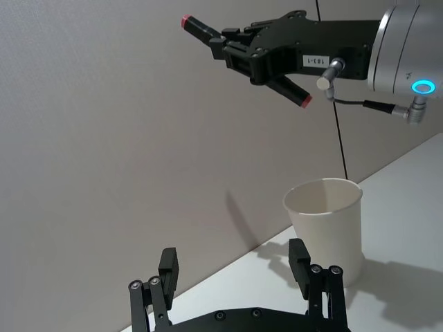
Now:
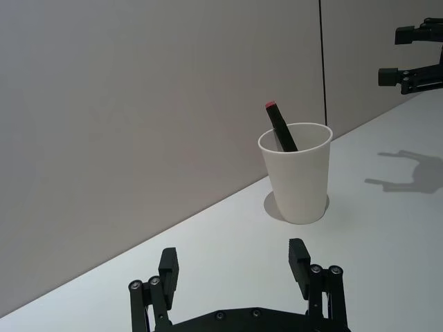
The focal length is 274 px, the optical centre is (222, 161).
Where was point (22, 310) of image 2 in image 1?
out of view
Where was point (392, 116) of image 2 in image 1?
[420, 160]
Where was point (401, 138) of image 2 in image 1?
[434, 184]
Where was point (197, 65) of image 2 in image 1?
[220, 130]
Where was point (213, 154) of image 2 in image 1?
[240, 213]
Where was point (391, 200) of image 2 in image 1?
[434, 256]
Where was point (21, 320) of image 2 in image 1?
out of view
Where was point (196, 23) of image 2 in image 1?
[217, 93]
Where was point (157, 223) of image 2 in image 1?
[186, 287]
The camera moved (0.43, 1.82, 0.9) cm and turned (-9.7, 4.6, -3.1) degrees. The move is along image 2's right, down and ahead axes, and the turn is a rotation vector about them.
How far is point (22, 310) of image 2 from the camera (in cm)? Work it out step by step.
Same point in image 1: out of view, so can't triangulate
Depth by eye ≈ 31.9 cm
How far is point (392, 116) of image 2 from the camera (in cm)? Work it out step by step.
Same point in image 1: (420, 160)
Lens distortion: small
With the camera's turn undone = (420, 160) rotated by (9.7, -4.6, 3.1) degrees = (391, 124)
Shift in y = 124 − 116 = 8 px, too small to triangulate
Depth by eye ≈ 58.2 cm
